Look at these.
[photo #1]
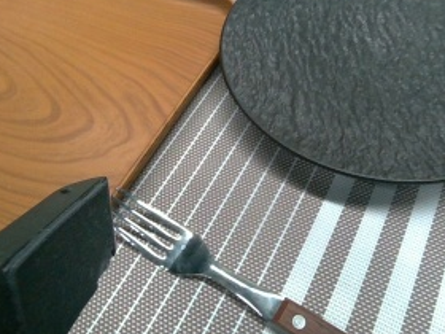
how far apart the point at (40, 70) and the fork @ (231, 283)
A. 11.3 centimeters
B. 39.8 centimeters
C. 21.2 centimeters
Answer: C
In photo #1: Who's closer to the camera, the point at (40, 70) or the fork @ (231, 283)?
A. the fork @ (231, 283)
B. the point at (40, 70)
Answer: A
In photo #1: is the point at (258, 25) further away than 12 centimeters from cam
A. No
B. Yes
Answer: B
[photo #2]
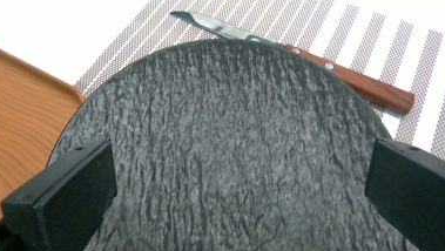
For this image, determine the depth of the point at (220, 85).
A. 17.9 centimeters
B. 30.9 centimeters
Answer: A
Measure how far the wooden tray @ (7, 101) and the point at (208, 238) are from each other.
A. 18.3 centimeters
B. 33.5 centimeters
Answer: A
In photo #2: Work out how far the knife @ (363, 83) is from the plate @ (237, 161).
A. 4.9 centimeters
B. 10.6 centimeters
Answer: B
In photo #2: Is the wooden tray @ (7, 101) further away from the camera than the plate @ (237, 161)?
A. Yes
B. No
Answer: A
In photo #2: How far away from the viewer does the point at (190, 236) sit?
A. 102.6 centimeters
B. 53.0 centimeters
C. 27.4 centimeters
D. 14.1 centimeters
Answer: D
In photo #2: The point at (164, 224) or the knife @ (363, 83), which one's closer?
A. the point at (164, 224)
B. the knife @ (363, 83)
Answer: A
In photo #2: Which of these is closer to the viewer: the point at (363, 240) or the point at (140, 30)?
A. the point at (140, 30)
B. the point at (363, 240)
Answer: B
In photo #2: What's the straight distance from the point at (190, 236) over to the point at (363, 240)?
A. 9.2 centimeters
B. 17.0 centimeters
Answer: A
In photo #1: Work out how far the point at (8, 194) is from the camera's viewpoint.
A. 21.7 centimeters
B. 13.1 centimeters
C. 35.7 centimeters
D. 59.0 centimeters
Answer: A
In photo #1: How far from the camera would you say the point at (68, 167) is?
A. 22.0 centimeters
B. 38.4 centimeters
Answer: A
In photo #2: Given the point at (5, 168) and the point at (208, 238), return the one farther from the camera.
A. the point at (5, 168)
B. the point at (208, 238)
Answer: A
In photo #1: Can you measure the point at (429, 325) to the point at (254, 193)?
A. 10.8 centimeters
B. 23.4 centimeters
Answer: A
